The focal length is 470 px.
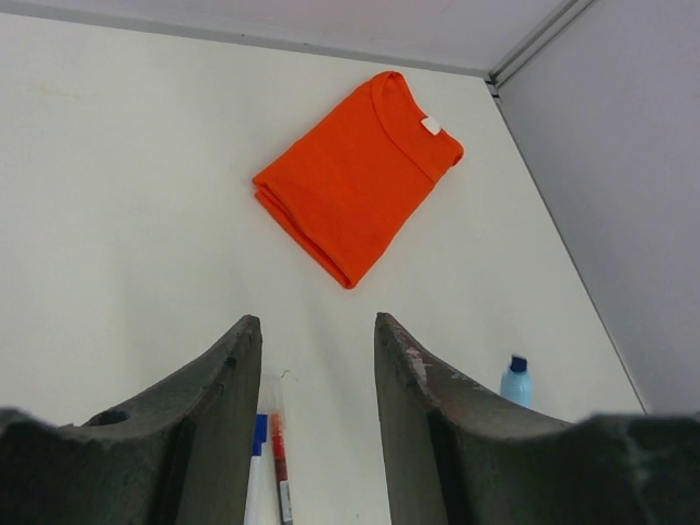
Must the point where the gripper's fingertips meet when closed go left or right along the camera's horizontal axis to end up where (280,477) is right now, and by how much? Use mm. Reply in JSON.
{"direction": "left", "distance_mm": 46}

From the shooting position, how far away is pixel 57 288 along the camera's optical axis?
35.6cm

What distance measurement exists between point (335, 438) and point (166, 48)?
1.443 feet

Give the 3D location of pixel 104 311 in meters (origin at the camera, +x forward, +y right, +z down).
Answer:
(0.367, -0.197, 0.039)

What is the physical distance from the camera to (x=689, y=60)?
0.65 meters

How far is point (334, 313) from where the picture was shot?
47.6 centimetres

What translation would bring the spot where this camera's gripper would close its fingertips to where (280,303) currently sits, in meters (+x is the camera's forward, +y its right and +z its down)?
(0.301, -0.057, 0.020)

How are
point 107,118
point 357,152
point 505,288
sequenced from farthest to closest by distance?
point 505,288 → point 357,152 → point 107,118

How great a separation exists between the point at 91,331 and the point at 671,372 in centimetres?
76.8

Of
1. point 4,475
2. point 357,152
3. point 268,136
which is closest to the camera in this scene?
point 4,475

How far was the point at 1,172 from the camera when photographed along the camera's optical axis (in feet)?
1.21

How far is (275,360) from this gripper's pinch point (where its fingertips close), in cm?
29.1

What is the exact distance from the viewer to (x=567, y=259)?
0.72 meters

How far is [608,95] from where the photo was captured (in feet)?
2.42

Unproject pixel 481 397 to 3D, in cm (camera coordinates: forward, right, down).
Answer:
(8.5, 2.3, 2.4)

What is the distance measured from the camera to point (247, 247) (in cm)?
45.6

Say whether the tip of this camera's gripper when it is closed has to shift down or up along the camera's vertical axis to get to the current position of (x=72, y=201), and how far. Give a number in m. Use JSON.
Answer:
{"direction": "up", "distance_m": 0.071}

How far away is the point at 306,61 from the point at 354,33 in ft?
0.32

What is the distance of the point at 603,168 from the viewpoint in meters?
0.76

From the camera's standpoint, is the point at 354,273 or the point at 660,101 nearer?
the point at 354,273

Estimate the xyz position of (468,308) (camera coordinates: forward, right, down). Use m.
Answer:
(0.574, 0.141, 0.056)

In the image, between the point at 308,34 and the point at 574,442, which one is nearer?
the point at 574,442

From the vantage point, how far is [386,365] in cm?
11.1

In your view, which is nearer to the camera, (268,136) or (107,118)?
(107,118)

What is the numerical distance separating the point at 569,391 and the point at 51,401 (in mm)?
568

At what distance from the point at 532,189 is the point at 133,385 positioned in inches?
24.82

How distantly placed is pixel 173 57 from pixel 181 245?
226 mm
